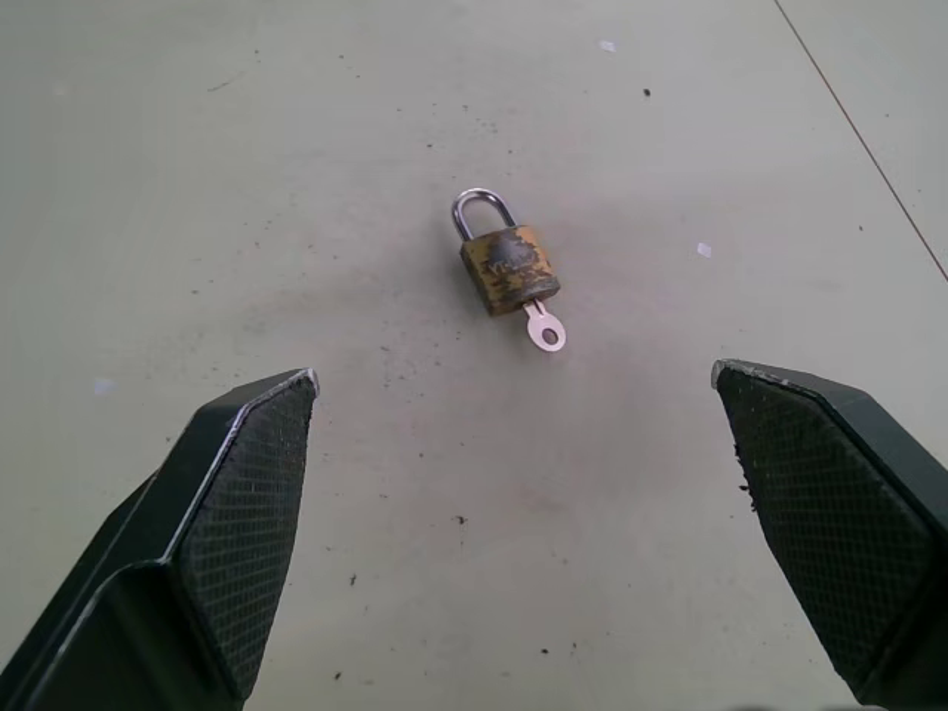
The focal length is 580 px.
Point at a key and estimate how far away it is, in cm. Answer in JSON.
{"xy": [545, 328], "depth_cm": 17.5}
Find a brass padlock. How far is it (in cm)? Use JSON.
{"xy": [508, 268], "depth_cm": 17.4}
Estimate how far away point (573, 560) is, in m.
0.149
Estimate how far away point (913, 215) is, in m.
0.225
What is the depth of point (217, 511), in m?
0.065
